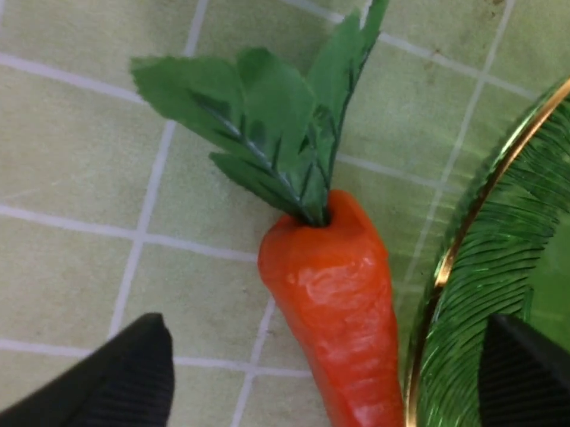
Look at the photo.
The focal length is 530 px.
How far does pixel x=484, y=279 lie from the point of view of this shot?
The depth of pixel x=484, y=279 is 0.199 m.

How far does pixel x=491, y=359 lie from the point of view of this shot?
The depth of pixel x=491, y=359 is 0.109 m.

How far does pixel x=457, y=272 lie from the point of view of this shot?
The depth of pixel x=457, y=272 is 0.191 m.

